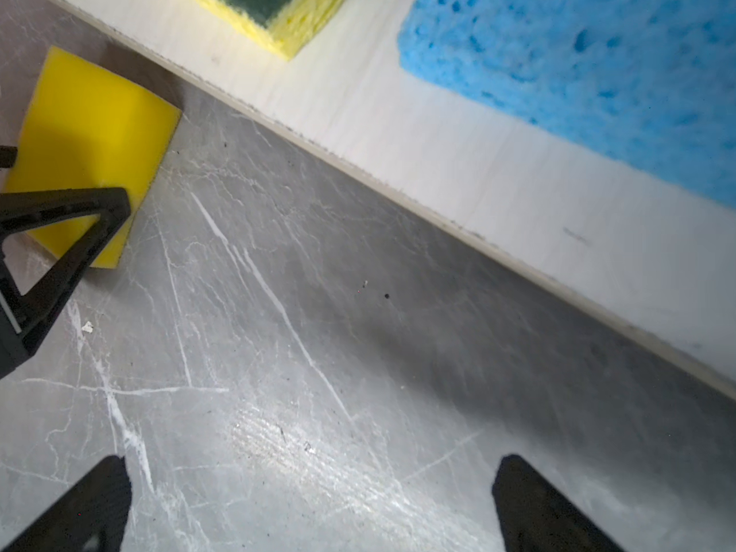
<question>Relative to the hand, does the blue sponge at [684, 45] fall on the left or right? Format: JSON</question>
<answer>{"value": "right"}</answer>
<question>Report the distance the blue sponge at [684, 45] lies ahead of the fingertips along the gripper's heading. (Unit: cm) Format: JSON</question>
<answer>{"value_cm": 1.2}</answer>
